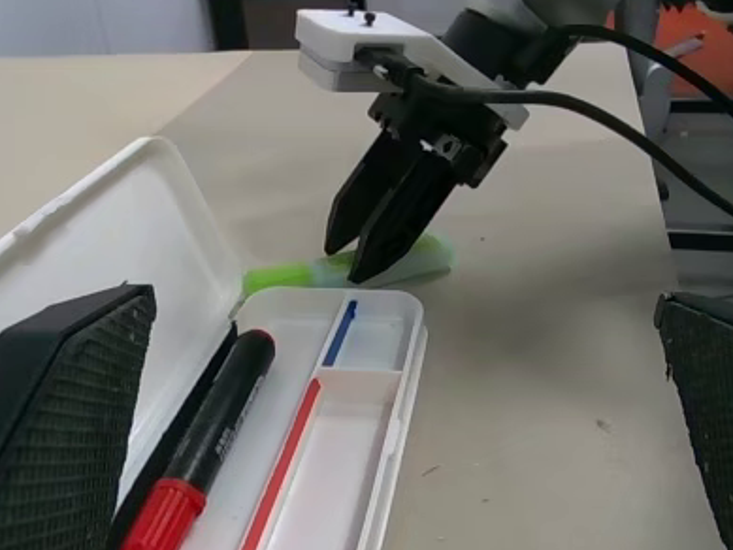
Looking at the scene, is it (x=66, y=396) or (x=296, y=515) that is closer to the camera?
(x=66, y=396)

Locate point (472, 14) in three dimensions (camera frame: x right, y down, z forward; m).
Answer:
(0.045, -0.112, 0.317)

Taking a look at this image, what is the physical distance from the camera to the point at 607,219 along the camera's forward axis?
1.245ft

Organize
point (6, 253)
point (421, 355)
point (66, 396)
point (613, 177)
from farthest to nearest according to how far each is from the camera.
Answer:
point (613, 177)
point (421, 355)
point (6, 253)
point (66, 396)

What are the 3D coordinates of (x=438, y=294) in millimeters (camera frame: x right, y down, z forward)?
(31, 9, 331)

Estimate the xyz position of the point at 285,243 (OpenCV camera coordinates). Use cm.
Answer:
(-4.2, -1.6, 38.5)

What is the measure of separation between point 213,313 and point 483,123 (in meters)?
0.14

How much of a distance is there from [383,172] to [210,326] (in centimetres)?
10.5

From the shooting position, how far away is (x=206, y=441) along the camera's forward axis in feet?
0.78

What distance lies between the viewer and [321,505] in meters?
0.23

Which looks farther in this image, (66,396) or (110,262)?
(110,262)

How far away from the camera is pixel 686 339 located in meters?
0.10

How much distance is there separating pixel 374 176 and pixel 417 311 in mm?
70

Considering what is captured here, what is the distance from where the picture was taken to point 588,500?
227 millimetres

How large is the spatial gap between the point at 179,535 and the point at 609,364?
0.546 feet

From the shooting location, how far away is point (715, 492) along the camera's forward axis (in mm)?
89

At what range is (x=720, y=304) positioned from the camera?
0.303ft

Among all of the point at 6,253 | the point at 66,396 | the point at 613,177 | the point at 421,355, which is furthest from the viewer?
the point at 613,177

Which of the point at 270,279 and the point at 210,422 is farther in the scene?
the point at 270,279

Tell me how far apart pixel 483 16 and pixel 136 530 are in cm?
23.9

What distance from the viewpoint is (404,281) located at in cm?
34.1

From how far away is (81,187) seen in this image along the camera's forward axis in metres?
0.24

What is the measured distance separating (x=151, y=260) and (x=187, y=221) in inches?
1.18
